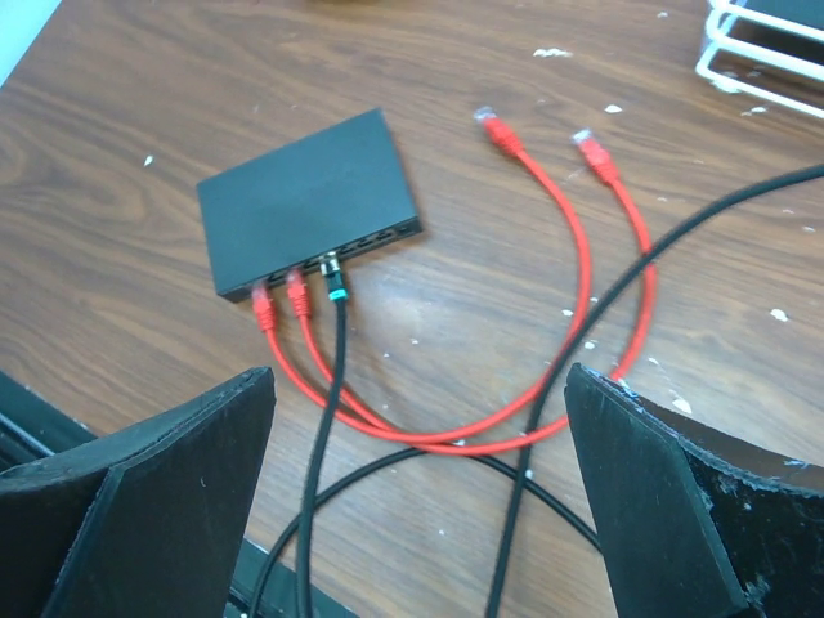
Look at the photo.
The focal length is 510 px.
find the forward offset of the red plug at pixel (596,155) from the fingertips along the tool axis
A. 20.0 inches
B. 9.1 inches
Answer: B
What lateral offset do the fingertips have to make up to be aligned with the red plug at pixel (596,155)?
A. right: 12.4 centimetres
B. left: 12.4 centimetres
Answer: A
